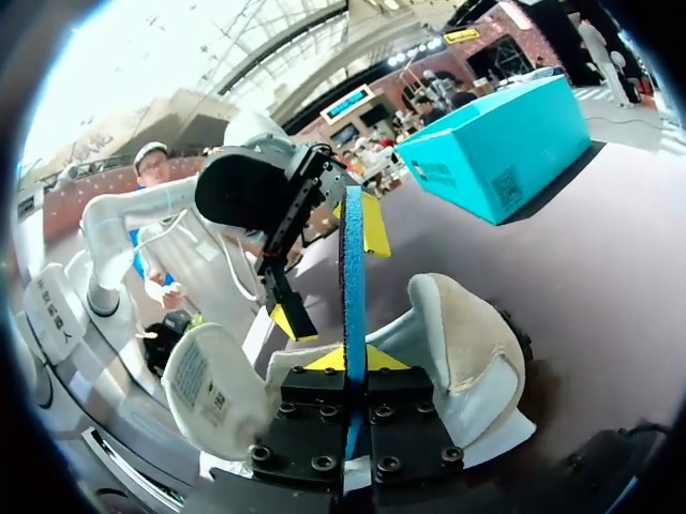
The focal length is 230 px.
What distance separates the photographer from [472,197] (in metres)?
0.288

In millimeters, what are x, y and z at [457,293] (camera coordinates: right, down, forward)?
(35, 11, 74)

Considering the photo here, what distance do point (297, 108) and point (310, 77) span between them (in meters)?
1.216

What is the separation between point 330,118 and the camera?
19.467 feet

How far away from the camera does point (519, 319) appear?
0.152 m

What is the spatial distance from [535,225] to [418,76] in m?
7.273

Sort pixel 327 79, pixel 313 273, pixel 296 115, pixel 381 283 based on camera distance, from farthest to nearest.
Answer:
pixel 296 115 → pixel 327 79 → pixel 313 273 → pixel 381 283

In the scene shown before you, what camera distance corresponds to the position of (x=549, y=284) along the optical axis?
0.150m

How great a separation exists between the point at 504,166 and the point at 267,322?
62.0 cm

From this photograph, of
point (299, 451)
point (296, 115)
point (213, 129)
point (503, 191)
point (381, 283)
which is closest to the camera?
point (299, 451)

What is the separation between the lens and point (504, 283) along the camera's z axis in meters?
0.192

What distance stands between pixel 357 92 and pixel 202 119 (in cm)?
451.7

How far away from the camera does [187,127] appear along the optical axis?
346.3 cm

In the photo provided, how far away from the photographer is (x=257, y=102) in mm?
4738

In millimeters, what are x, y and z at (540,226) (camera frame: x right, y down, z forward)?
(218, -44, 202)

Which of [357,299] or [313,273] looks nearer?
[357,299]

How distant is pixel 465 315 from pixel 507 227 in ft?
0.804

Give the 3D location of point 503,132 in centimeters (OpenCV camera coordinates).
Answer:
(18.1, -16.4, 20.3)

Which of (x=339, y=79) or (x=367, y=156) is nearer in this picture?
(x=367, y=156)

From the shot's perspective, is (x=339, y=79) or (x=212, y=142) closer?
(x=212, y=142)

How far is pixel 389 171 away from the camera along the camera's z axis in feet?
8.035

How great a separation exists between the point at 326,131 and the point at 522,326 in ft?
24.322

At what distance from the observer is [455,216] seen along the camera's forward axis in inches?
14.10
